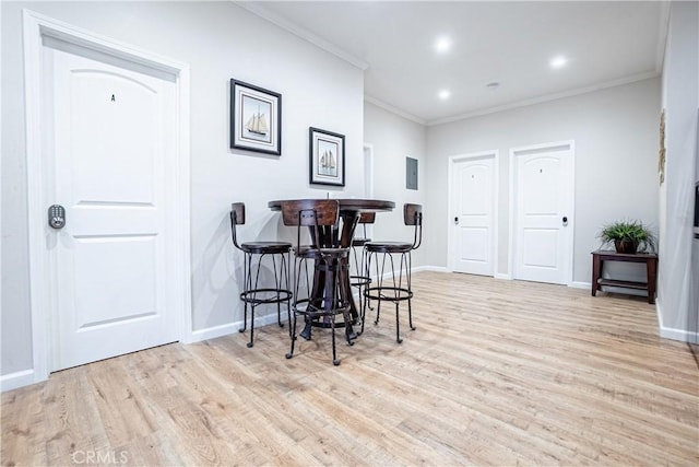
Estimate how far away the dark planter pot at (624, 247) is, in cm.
388.5
